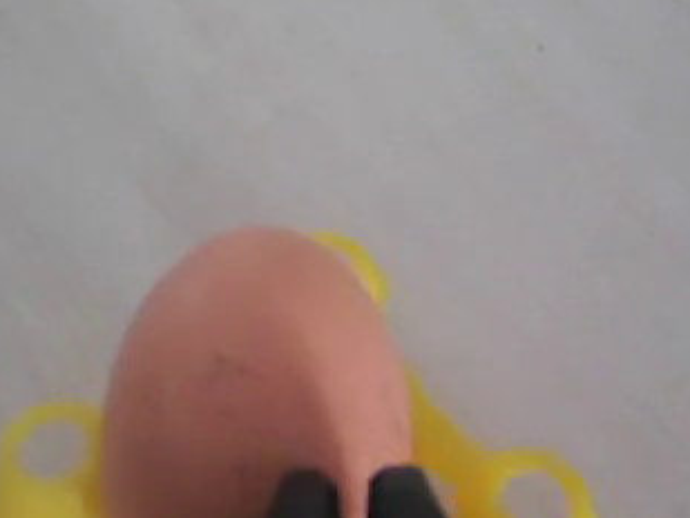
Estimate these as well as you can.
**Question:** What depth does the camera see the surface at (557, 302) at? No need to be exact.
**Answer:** Somewhere near 218 millimetres.

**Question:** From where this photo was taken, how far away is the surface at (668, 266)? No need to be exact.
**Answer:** Its depth is about 223 millimetres.

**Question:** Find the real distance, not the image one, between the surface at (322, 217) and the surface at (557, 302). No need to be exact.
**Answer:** 50 millimetres

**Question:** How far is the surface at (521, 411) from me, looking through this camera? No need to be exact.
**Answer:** It's roughly 207 millimetres from the lens.

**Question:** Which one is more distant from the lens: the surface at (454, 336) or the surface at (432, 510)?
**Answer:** Probably the surface at (454, 336).

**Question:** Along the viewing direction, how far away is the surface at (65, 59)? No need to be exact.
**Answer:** Roughly 238 millimetres from the viewpoint.

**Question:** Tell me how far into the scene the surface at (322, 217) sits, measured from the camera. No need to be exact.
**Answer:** Looks like 224 millimetres.

